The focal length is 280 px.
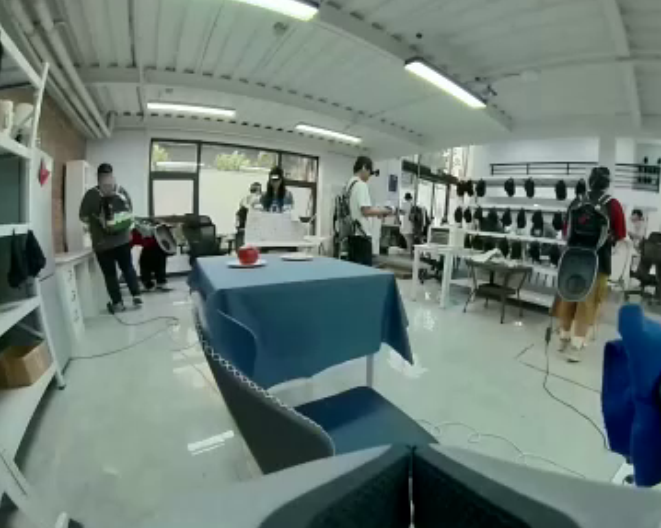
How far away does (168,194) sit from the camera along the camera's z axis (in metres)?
4.915

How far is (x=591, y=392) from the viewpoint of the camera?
3.717 feet

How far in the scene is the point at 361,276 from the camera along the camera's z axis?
2.959ft

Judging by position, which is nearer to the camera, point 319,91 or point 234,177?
point 319,91

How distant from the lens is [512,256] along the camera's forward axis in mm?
3146

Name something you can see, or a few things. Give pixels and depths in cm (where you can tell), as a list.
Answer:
- cloth (641,394): 10.2 cm
- chair (302,416)

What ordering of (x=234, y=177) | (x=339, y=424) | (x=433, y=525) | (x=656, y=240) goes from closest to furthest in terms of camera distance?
(x=433, y=525) < (x=339, y=424) < (x=656, y=240) < (x=234, y=177)

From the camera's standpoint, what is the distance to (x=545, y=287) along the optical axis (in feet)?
9.121

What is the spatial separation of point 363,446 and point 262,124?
5615mm

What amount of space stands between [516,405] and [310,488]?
1.676m

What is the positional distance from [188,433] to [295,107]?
4221 millimetres

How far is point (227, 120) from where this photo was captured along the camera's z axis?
5052 millimetres

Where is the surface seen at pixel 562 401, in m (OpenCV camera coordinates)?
(1.335, 0.796, 1.121)

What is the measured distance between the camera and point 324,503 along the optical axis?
5.9cm

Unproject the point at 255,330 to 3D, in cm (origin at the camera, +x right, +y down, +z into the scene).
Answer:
(-20.8, 17.3, 75.3)

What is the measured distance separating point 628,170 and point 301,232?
16.750 ft

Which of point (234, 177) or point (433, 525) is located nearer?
point (433, 525)

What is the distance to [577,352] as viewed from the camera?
164.3 cm
